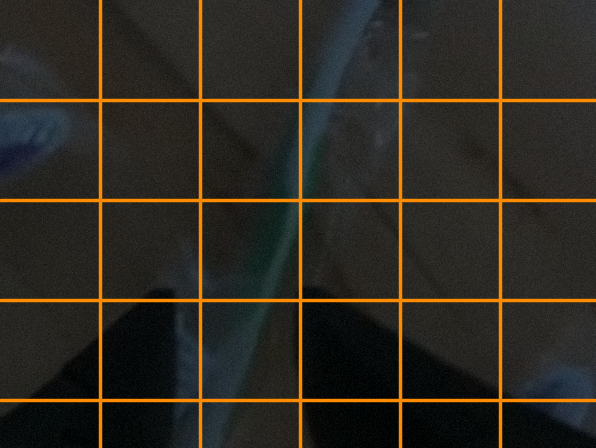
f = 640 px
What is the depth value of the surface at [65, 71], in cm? 12.8 cm
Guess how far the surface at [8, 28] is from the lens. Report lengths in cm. 12.7 cm
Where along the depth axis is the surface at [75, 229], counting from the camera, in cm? 12.8 cm
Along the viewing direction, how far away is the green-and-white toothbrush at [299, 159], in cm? 12.6 cm
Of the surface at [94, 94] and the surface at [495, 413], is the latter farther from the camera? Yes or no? no
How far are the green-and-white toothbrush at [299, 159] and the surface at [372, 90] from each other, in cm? 2.3 cm
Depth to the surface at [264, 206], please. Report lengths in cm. 13.0 cm
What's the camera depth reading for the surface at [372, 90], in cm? 13.5 cm
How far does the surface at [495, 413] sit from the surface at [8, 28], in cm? 11.7 cm
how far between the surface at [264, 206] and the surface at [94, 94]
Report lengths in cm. 4.3 cm
